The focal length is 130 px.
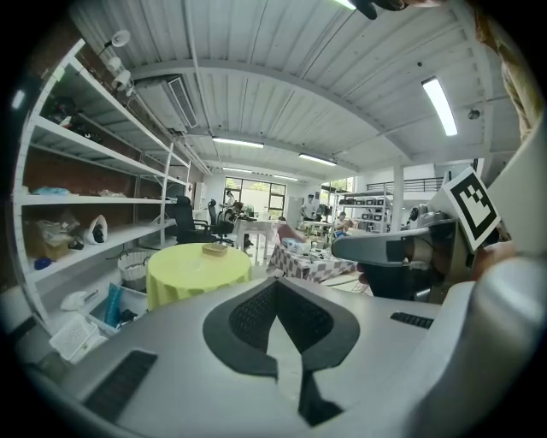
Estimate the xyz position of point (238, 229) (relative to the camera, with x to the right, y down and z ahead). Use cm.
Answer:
(-66.7, 26.5, 246.2)

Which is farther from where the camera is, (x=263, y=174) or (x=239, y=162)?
(x=263, y=174)

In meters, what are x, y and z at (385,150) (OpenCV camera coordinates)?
(2.974, -1.744, 2.550)

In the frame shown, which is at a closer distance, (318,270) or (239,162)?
(318,270)

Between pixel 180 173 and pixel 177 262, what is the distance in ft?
12.42

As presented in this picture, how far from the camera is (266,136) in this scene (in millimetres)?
3131

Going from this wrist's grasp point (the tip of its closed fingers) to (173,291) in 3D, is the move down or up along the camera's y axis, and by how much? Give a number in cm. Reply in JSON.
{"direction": "down", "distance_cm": 26.0}

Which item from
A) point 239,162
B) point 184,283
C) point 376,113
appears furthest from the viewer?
point 239,162

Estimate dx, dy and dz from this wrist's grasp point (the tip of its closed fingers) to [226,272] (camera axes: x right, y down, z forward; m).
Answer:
(-0.252, 0.240, 0.510)

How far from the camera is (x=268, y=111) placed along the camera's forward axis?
85.86 inches

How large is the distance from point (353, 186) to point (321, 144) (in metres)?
4.67

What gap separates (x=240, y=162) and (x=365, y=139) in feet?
14.29

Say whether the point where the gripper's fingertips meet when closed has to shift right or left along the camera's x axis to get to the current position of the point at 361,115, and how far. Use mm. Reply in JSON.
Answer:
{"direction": "right", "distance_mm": 1488}

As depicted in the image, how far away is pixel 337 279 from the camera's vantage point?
1078 mm

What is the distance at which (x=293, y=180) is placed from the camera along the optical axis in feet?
19.50

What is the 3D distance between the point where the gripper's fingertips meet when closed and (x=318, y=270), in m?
1.03

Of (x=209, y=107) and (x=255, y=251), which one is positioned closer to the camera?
(x=209, y=107)

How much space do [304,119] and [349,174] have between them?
3752 mm

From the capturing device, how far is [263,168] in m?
5.27

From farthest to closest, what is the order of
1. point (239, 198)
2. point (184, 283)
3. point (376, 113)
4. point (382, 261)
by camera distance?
point (239, 198), point (376, 113), point (184, 283), point (382, 261)

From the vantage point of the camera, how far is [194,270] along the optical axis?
57.5 centimetres

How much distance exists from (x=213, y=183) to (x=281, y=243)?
17.530 feet

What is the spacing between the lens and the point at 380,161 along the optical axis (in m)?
3.23

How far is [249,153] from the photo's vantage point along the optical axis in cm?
441.6

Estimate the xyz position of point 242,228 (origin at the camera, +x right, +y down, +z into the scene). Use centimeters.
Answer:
(-58.7, 24.3, 241.5)

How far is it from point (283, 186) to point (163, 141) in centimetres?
485.8

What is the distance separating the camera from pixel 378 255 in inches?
4.03
